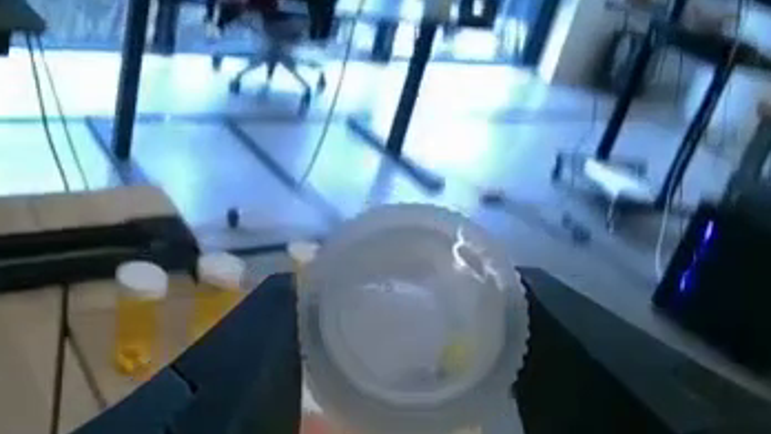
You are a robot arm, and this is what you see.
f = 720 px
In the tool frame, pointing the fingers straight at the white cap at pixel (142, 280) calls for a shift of 4.7 inches to the left and 5.2 inches down.
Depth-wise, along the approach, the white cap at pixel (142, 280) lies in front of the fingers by 9.9 inches.
